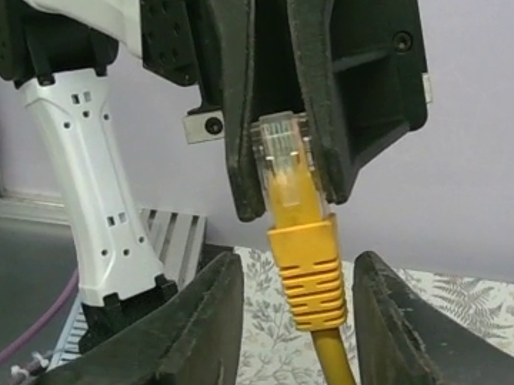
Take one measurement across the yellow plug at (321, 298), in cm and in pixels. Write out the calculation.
Actual size ≈ 1.1 cm
Edges: (289, 303), (344, 295)
Size in pixels = √((344 - 289)² + (303 - 295)²) = 56 px
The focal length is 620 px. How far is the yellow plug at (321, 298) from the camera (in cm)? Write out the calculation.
Depth = focal length × actual size / size in pixels = 620 × 1.1 / 56 = 12.2 cm
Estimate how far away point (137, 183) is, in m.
0.856
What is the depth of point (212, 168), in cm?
84.3
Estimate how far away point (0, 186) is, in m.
0.830
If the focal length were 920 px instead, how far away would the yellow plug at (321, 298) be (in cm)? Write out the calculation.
Depth = focal length × actual size / size in pixels = 920 × 1.1 / 56 = 18.1 cm
